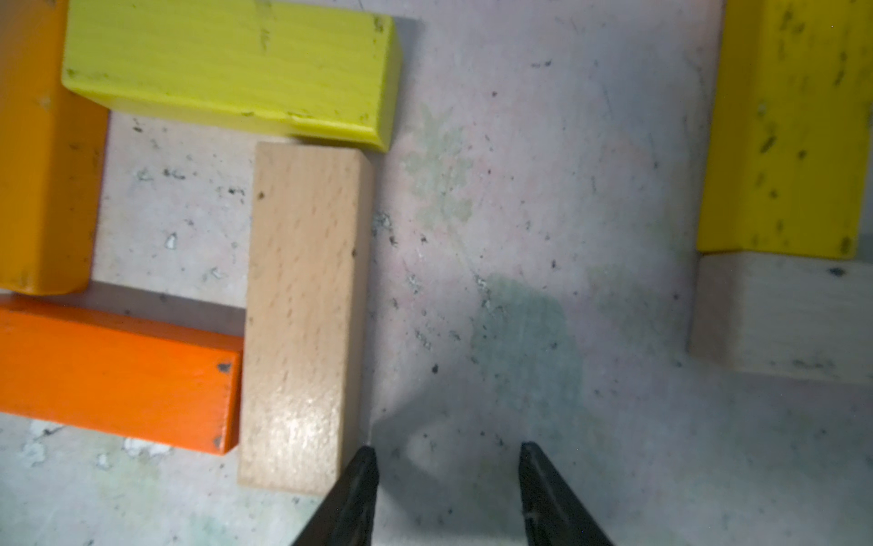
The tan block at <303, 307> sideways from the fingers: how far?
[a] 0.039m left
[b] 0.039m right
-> [a]
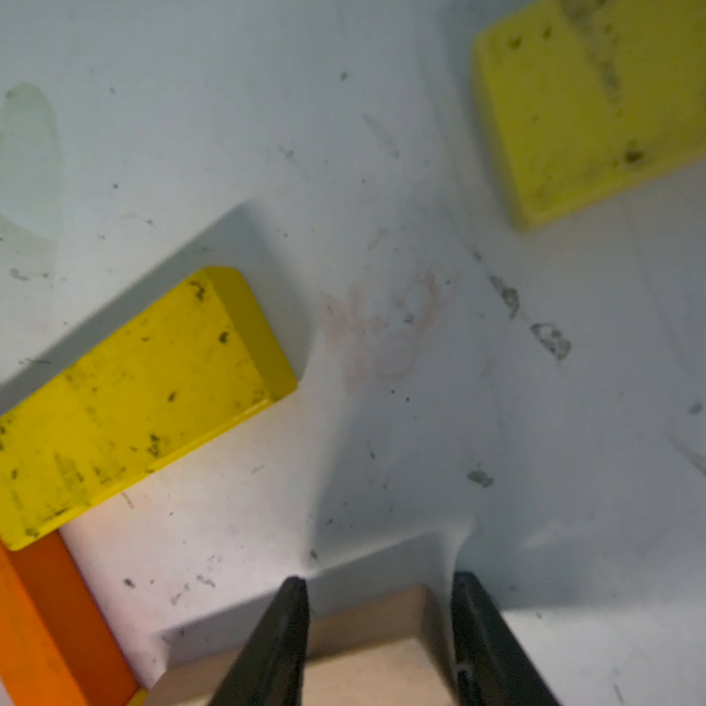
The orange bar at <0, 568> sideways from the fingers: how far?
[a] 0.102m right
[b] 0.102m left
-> [b]
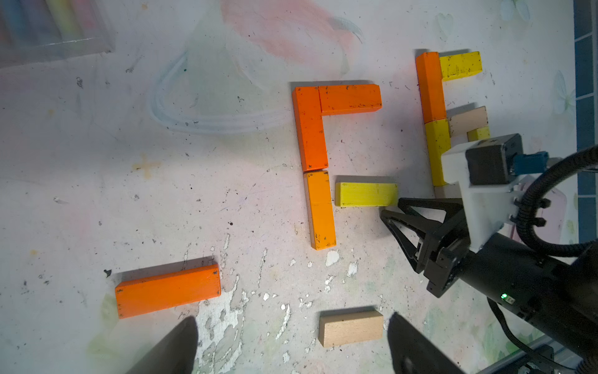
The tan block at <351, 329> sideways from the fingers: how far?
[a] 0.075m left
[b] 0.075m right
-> [b]
